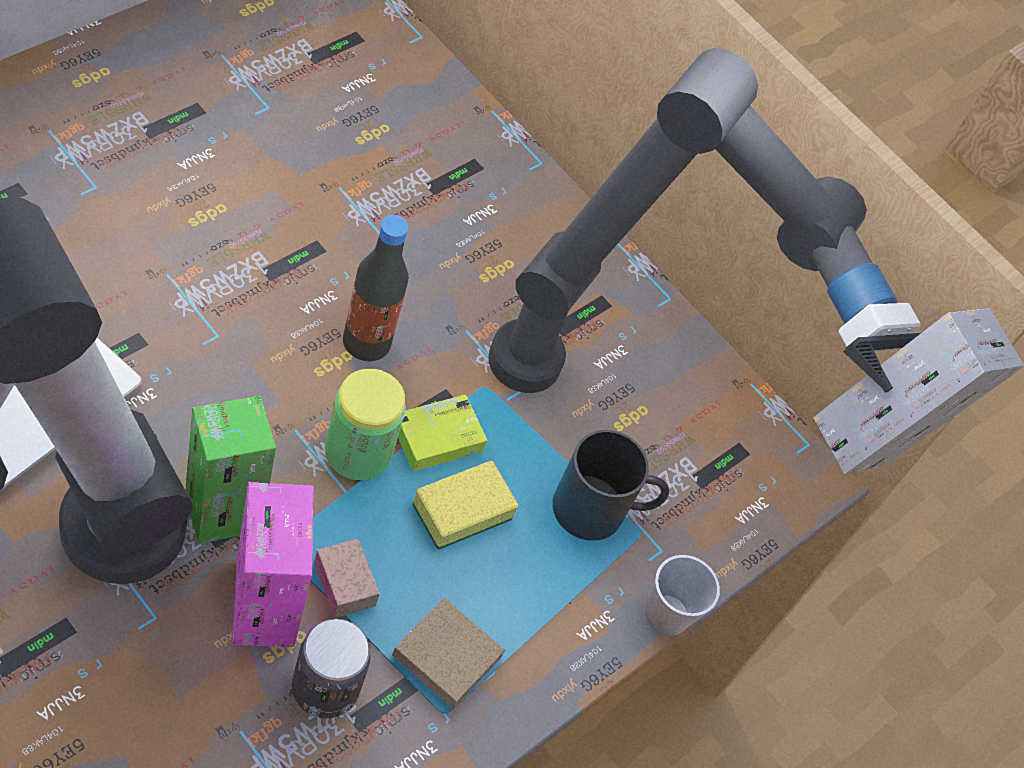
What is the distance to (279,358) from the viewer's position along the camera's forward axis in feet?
6.398

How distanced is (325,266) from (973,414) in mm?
1537

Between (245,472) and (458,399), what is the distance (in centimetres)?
33.1

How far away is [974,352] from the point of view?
158.1 cm

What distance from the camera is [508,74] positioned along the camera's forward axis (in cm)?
228.0

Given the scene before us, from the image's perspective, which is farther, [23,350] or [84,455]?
[84,455]

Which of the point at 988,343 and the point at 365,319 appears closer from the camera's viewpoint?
the point at 988,343

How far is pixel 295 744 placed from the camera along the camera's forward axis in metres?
1.702

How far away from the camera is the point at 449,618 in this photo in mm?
1787

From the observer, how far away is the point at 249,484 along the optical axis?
1.647 metres

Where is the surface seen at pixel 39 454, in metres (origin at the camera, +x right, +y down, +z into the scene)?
(-0.523, 0.078, 1.805)

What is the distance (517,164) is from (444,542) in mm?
595

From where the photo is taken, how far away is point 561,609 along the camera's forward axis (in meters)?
1.846

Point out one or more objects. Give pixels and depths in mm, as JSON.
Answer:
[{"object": "box", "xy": [346, 578], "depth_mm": 1774}]

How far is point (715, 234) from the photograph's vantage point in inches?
82.53

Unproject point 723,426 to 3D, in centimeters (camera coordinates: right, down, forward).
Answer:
(26.4, 5.3, 203.2)

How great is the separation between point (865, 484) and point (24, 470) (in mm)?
1041

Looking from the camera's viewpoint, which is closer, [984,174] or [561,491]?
[561,491]
